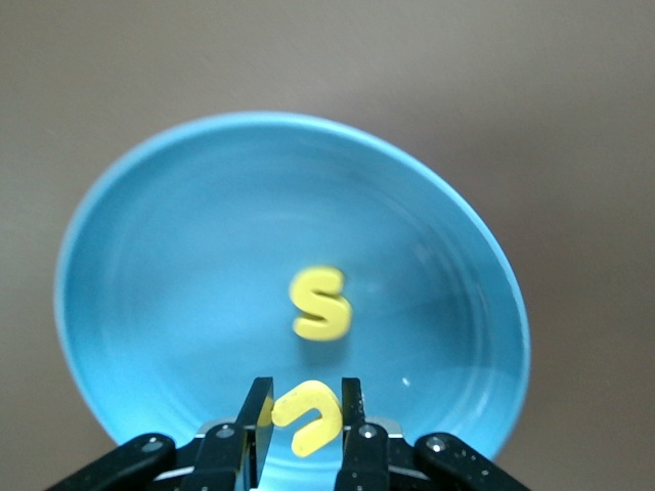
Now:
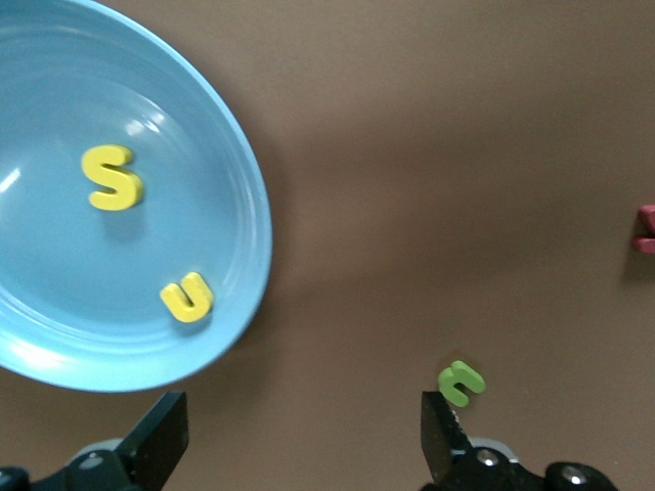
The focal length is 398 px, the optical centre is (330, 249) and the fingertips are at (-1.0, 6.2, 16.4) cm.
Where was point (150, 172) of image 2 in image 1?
[364, 298]
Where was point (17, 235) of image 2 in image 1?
[203, 355]
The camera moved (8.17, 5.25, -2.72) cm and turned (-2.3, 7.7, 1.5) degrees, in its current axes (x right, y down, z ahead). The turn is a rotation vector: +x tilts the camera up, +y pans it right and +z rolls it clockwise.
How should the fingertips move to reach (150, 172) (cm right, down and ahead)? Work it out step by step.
Match in image 1: (364, 298)
Lens distortion: small
Corrected for the turn = (364, 298) rotated by (2.3, -7.7, -1.5) degrees = (311, 282)
Shift in x = 311 - 150 = 161 px
Pixels from centre = 311 - 330 = -19 px
Depth = (focal length · move right - pixels from centre · move ahead) / shift = (398 · 8.17 - (-19) · (-2.72)) / 161 = (3251.66 - 51.68) / 161 = 3199.98 / 161 = 19.9 cm
Right of the camera = (x - centre x) · depth / focal length = (150 - 330) · 19.9 / 398 = -9.0 cm
Down from the camera = (y - centre y) · depth / focal length = (172 - 249) · 19.9 / 398 = -3.9 cm
From the fingertips = (right, down, depth) - fingertips = (-9.0, -3.9, 19.9) - (-1.0, 6.2, 16.4) = (-8.0, -10.1, 3.5) cm
Is that point where the fingertips would close? no
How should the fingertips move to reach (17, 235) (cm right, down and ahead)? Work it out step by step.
Match in image 1: (203, 355)
Lens distortion: small
Corrected for the turn = (203, 355) rotated by (2.3, -7.7, -1.5) degrees = (146, 347)
Shift in x = 146 - 17 = 129 px
Pixels from centre = 146 - 330 = -184 px
Depth = (focal length · move right - pixels from centre · move ahead) / shift = (398 · 8.17 - (-184) · (-2.72)) / 129 = (3251.66 - 500.48) / 129 = 2751.18 / 129 = 21.3 cm
Right of the camera ≈ -17.0 cm
Down from the camera ≈ -0.8 cm
From the fingertips = (right, down, depth) - fingertips = (-17.0, -0.8, 21.3) - (-1.0, 6.2, 16.4) = (-16.0, -7.0, 4.9) cm
Is that point where the fingertips would close? no
